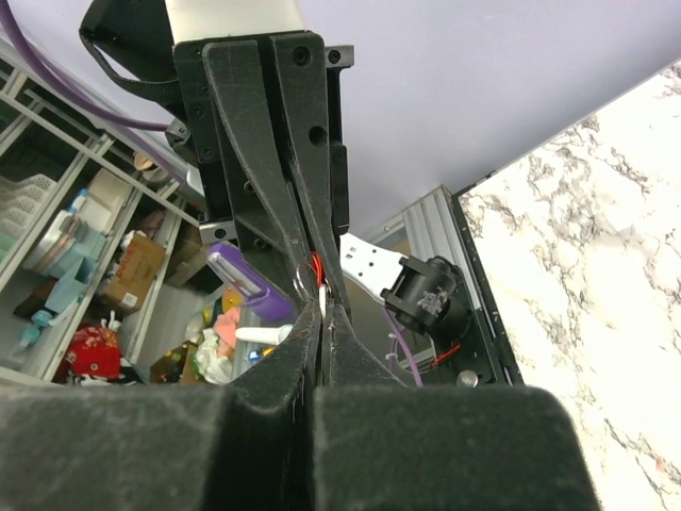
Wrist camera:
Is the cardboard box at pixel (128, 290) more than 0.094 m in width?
yes
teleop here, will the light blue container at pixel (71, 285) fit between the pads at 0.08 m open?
no
